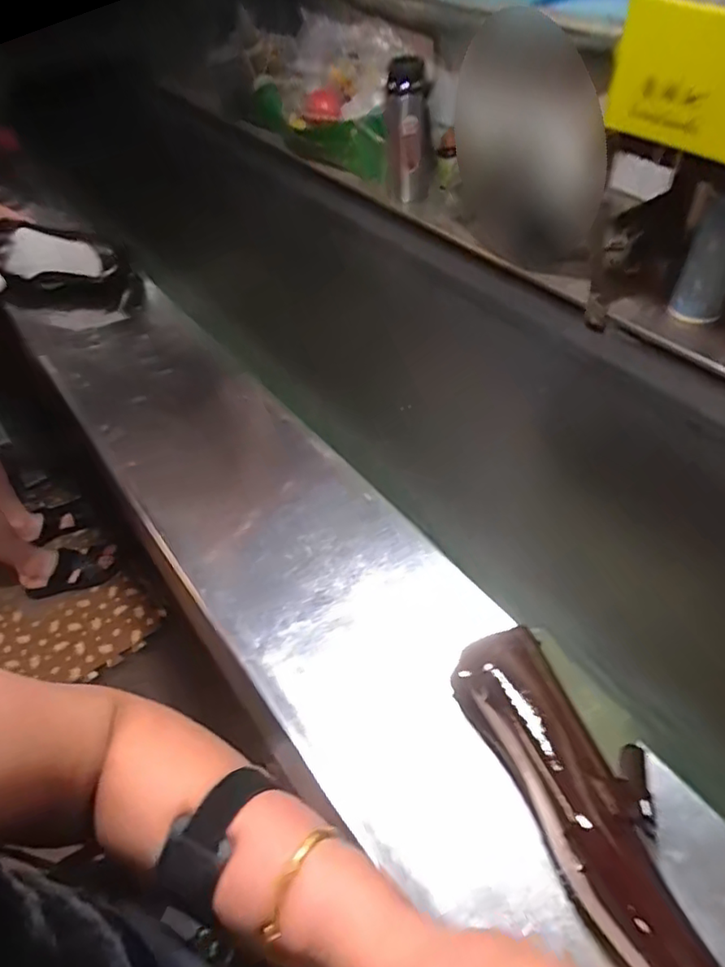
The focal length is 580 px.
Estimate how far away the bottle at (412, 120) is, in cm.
110.9
